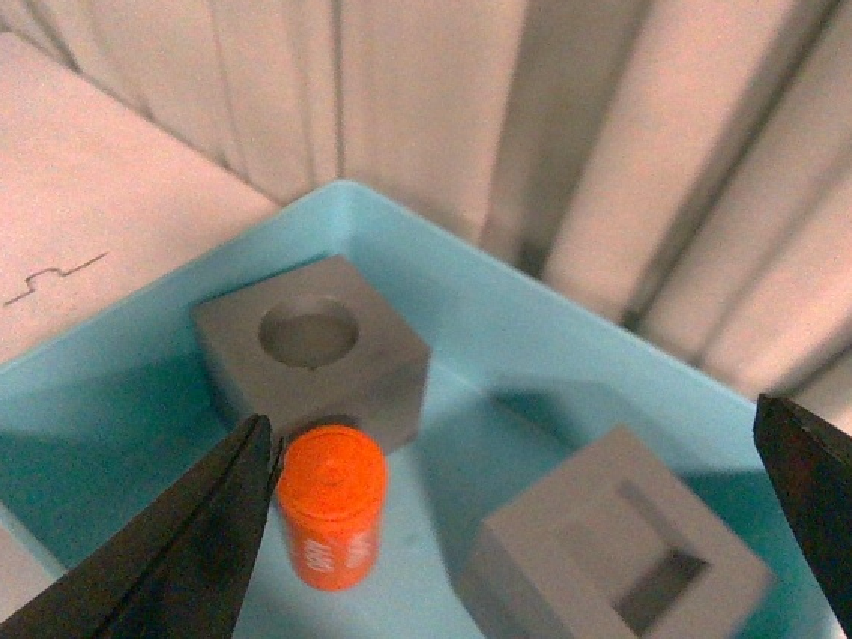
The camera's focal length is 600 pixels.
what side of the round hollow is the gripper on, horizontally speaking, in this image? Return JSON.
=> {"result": "right"}
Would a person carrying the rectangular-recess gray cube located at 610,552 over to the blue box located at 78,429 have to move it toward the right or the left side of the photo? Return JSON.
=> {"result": "left"}
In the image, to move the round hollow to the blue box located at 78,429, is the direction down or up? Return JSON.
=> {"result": "down"}
